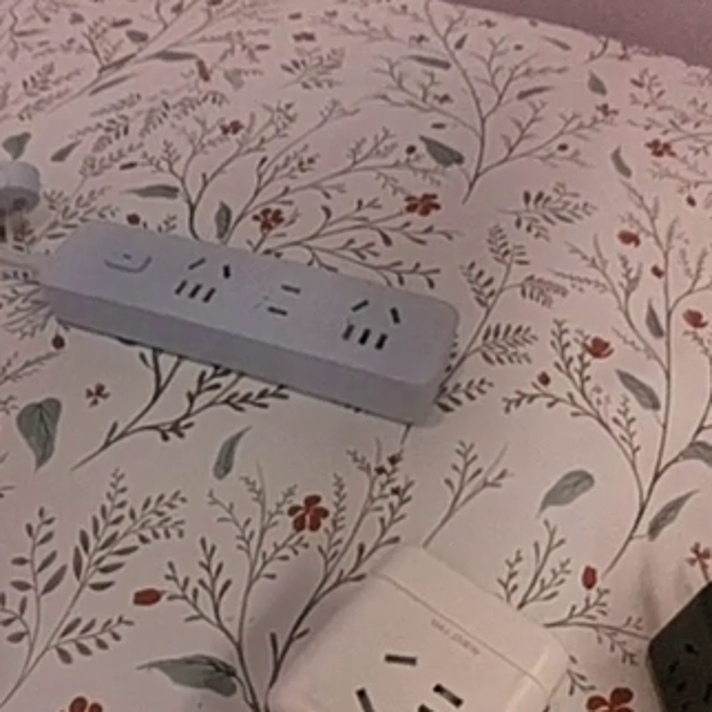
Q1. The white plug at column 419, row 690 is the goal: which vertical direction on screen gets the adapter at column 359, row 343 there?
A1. down

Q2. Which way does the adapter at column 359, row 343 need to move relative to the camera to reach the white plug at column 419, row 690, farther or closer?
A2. closer

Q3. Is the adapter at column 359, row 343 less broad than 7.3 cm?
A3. yes

